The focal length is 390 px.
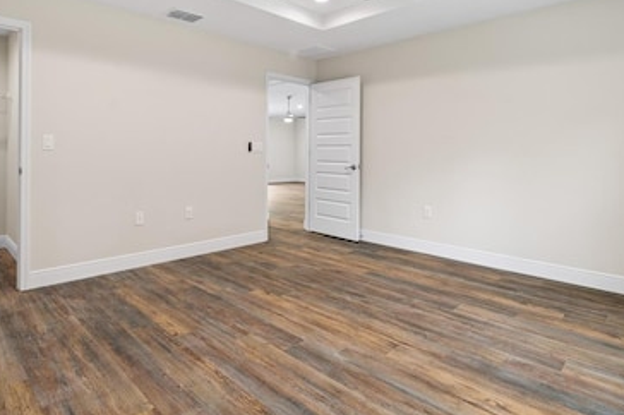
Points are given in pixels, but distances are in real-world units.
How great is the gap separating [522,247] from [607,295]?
70 centimetres

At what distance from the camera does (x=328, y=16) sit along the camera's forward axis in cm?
399

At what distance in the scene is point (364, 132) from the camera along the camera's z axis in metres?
5.05

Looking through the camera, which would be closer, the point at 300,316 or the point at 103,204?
the point at 300,316

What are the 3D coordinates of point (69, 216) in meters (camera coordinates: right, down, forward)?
(-2.14, 0.06, 3.26)

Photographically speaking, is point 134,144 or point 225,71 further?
point 225,71

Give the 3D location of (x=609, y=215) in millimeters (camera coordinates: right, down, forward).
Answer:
(2407, 12, 3522)

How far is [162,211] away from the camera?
12.8 feet

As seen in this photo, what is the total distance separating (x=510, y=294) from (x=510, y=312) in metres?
0.43

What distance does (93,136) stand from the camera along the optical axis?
10.9 ft

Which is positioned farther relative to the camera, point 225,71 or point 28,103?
point 225,71

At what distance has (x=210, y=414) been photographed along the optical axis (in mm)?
1823

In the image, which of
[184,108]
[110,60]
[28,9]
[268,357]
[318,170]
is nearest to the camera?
[268,357]

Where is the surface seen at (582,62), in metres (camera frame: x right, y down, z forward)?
(2.29, -1.28, 3.46)

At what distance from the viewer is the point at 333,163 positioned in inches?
208

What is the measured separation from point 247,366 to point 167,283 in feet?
4.87

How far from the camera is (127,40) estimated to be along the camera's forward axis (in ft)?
11.1

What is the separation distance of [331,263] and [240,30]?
8.70 ft

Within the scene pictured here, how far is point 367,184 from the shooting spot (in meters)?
5.07

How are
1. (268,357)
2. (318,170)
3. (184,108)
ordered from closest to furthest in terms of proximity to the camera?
(268,357), (184,108), (318,170)

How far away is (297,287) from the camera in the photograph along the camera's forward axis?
343 centimetres

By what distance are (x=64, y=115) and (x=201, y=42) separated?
162 cm

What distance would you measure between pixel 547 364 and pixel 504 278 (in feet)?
5.03
